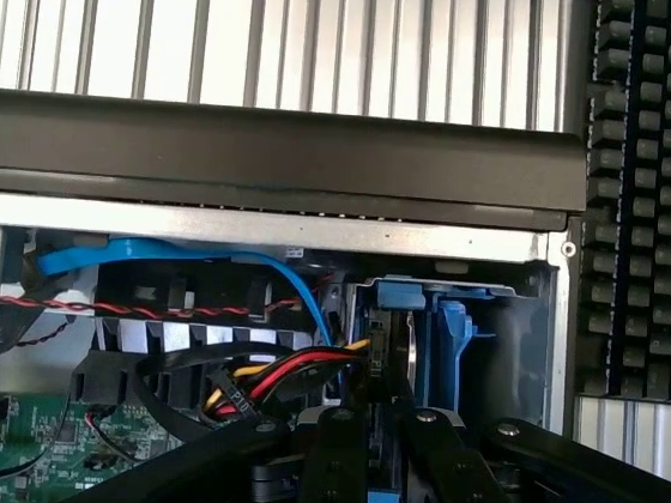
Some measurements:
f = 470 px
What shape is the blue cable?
It is a flat, thin strip that bends in a curve.

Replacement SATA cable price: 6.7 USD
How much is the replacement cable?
6.7 USD

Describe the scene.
An open computer case shows its wiring, a green circuit board and blue plastic parts. Black gripper fingers reach in from the bottom edge. A black keyboard lies to the right, and the case rests on a pale ridged surface.

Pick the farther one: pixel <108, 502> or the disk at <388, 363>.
disk at <388, 363>

